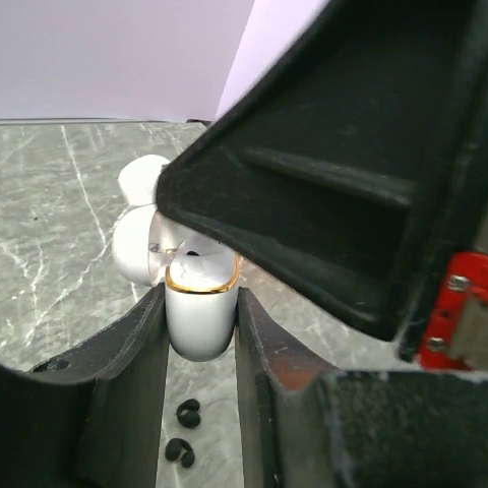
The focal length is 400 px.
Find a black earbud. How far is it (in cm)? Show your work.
Pixel: (187, 411)
Edges: (187, 400), (189, 428)
Span in the image = sqrt((189 - 187)**2 + (428 - 400)**2) = 28 px
Actual span ~ 2.5 cm
Distance = focal length * actual span / span in the image = 400 * 2.5 / 28 = 35.7 cm
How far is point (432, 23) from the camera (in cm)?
6.7
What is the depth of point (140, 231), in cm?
11.9
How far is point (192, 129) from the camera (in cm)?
86.9
